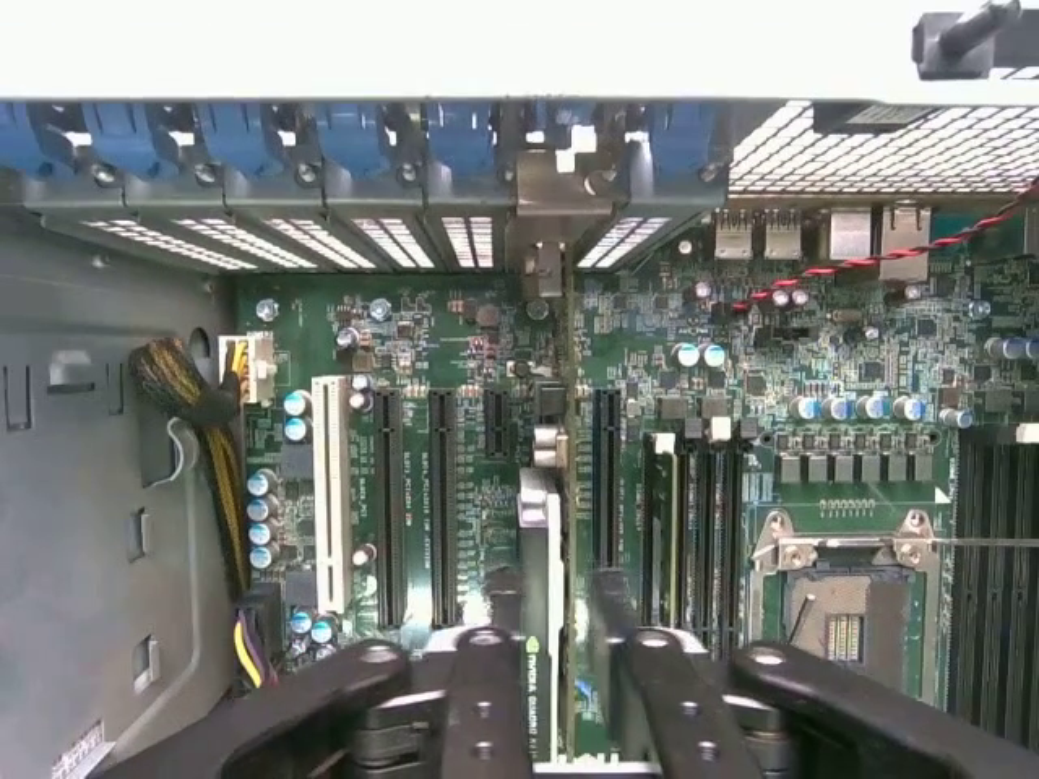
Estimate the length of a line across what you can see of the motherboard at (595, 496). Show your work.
True span ≈ 27.3 cm
Opposite edges: (251, 537), (959, 453)
Apparent span = √((959 - 251)² + (537 - 453)²) = 713 px
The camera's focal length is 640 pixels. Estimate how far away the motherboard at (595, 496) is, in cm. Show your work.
Depth = focal length · true span / apparent span = 640 · 27.3 / 713 = 24.5 cm
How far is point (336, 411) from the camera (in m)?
0.227
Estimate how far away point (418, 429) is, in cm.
24.1
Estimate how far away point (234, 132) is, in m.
0.113
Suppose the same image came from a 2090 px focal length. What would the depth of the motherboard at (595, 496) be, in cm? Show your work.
Depth = focal length · true span / apparent span = 2090 · 27.3 / 713 = 80.0 cm
